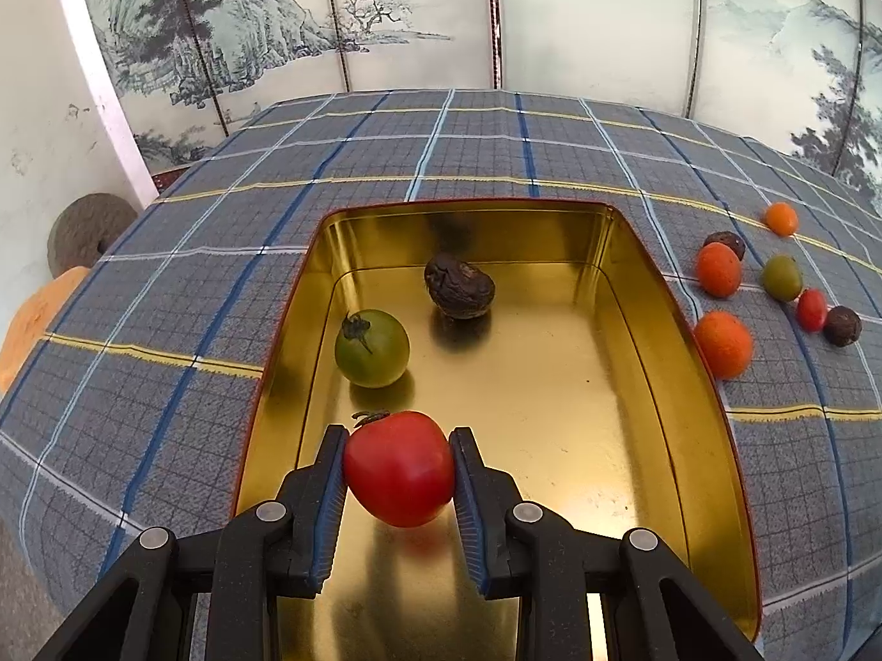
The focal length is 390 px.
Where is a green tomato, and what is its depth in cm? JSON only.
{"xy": [371, 344], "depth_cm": 16.9}
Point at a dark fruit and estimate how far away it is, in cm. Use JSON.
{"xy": [460, 290], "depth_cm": 19.4}
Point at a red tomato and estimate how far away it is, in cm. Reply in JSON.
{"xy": [400, 468], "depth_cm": 9.6}
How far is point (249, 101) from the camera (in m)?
1.085
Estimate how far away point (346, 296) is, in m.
0.235
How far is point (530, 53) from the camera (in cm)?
68.5
